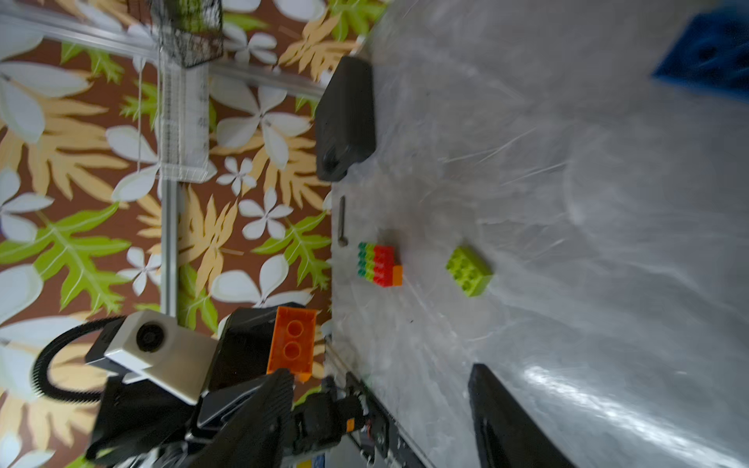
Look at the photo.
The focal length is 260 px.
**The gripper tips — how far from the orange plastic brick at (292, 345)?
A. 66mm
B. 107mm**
B

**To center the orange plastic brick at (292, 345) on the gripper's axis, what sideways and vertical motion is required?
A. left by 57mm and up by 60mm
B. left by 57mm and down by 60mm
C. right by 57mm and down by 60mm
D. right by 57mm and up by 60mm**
B

